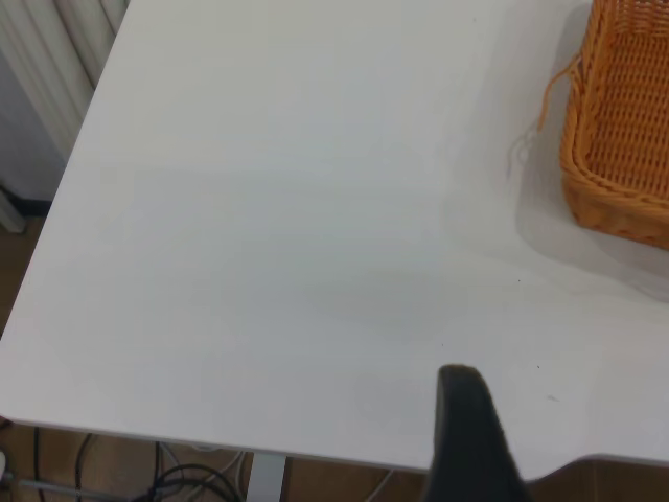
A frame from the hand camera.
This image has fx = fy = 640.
the surface at 345,219/the surface at 359,54 farther from lens: surface at 359,54
distance from camera to the surface at 168,60 (mm): 625
the brown basket @ 623,127 camera range (mm): 552
